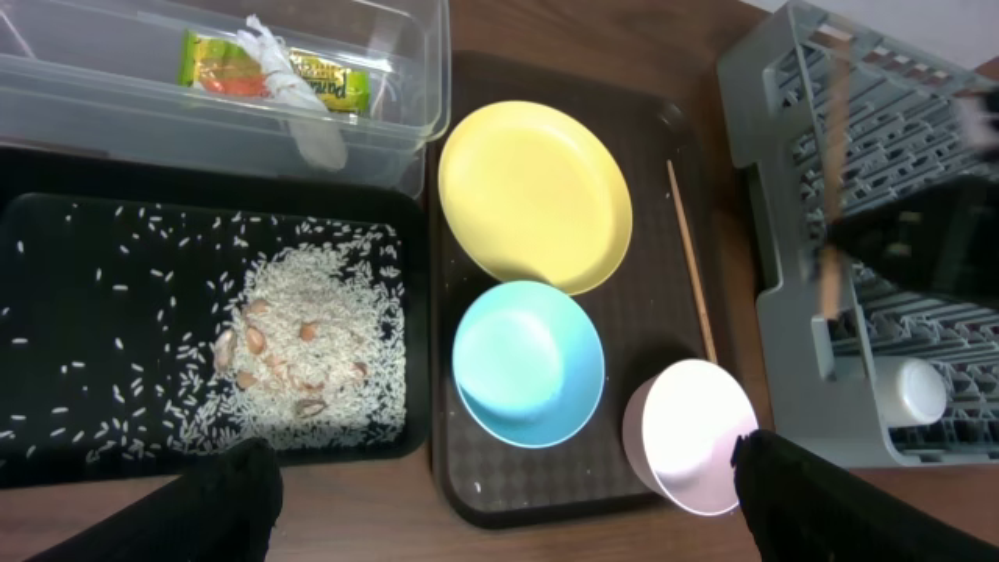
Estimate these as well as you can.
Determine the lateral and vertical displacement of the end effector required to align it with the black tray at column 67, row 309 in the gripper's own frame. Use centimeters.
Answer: Left: 26.5 cm, down: 7.8 cm
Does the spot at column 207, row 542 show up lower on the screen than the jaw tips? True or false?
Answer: True
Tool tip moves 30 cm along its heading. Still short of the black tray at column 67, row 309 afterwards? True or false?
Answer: False
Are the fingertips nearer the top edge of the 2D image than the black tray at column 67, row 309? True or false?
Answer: False
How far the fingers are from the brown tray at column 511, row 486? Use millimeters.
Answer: 308 mm
